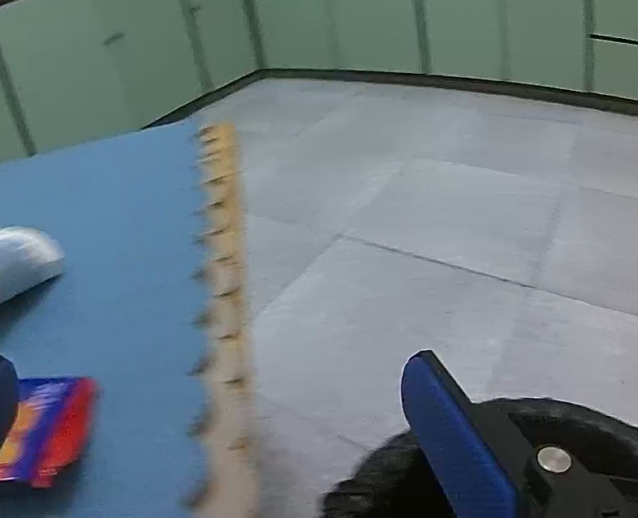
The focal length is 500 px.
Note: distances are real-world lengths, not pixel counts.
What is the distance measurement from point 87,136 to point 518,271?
159.4 cm

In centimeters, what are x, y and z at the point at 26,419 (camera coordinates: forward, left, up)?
(18.2, 12.3, -7.4)

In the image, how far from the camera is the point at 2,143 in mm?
1460

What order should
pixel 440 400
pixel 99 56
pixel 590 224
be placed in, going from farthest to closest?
pixel 99 56
pixel 590 224
pixel 440 400

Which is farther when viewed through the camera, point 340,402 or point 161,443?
point 340,402

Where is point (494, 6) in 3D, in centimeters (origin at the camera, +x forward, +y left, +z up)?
(170.0, -74.1, 95.4)

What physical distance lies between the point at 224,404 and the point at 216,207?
7.50 inches

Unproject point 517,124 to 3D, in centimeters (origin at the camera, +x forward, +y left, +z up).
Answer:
(165.6, -73.5, 45.9)

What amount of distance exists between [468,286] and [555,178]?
1.838ft

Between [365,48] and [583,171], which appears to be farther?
[365,48]

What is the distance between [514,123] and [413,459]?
153.6 centimetres

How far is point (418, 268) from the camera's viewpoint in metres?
1.08

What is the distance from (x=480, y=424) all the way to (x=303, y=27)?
243.1 centimetres

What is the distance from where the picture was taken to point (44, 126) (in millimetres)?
1583

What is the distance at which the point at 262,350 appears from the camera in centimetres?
93.3

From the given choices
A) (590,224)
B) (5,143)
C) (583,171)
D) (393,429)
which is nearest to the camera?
(393,429)

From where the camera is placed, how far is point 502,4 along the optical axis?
1678 mm

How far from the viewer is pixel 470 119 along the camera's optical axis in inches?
68.02

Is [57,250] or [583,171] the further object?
[583,171]

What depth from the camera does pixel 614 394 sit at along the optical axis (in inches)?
29.09

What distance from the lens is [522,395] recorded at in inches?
30.56

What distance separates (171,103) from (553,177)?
5.228ft

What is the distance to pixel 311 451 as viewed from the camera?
740 mm
